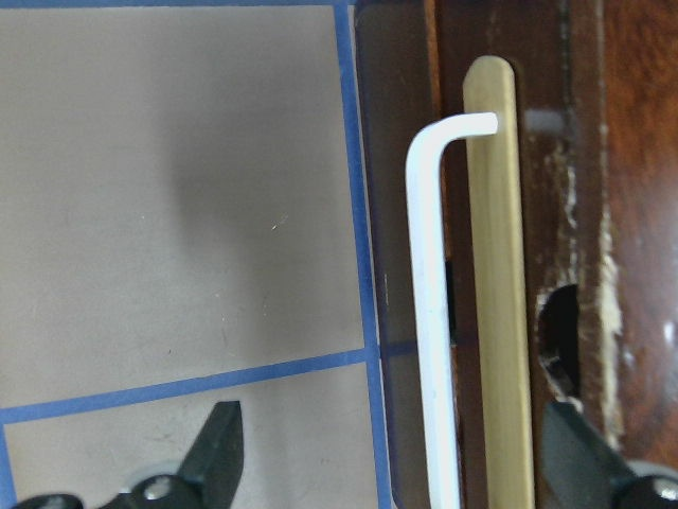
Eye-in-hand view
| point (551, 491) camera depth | 17 cm |
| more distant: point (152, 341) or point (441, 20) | point (152, 341) |
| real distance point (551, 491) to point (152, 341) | 24 cm |
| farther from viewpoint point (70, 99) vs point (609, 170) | point (70, 99) |
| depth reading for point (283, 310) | 33 cm |
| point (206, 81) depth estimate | 30 cm |
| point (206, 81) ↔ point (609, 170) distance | 24 cm |
